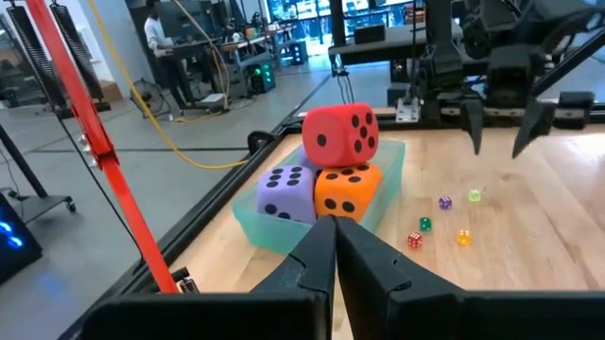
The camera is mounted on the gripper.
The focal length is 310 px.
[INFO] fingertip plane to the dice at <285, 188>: 27.2 cm
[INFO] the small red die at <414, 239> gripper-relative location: 12.6 cm to the right, 15.4 cm down and 23.6 cm forward
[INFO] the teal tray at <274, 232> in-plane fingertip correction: 4.9 cm to the left and 14.7 cm down
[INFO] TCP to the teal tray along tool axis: 24.0 cm
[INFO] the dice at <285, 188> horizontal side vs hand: left
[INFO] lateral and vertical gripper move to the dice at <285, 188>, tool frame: 3.7 cm to the left and 10.0 cm down
